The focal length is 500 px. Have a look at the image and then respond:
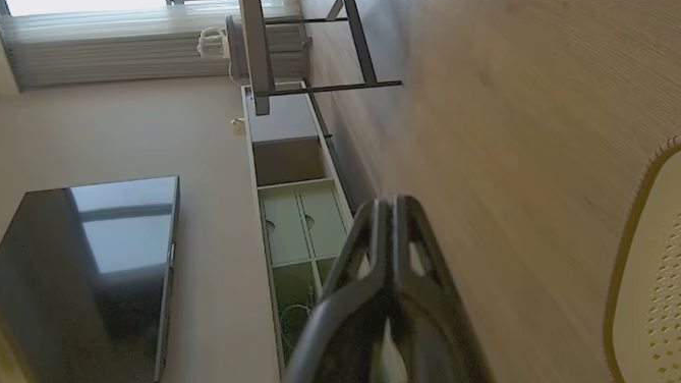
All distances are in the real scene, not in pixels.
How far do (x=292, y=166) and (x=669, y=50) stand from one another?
1937 millimetres

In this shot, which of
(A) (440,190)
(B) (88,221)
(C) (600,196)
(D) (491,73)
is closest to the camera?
(C) (600,196)

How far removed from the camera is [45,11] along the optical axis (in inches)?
140.07

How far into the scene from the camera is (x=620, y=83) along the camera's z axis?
2.258 feet

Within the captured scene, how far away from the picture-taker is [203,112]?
3.176 metres

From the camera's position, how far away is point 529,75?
95.7cm

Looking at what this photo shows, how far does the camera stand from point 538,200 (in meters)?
0.980

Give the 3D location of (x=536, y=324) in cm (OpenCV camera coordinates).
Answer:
(40.2, 27.1, 104.0)

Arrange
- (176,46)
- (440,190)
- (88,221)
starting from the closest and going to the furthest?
(440,190), (88,221), (176,46)

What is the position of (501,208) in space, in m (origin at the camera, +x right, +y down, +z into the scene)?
(0.373, 0.039, 1.156)

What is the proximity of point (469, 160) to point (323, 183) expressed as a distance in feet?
2.801

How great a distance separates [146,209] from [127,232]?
14.8cm

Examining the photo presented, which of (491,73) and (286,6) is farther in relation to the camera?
(286,6)

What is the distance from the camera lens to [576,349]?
0.905 metres

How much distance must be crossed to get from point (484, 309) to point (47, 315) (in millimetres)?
1513

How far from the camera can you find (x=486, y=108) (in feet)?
3.878

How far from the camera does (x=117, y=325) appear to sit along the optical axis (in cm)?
184.8

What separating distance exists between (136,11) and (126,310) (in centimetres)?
251.7

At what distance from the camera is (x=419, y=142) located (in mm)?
1782

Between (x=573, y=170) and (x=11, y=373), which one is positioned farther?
(x=11, y=373)

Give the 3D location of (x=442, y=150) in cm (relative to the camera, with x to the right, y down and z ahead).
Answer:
(31.7, -12.8, 155.4)

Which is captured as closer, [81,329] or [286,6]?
[81,329]

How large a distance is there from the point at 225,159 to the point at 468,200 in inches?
67.84
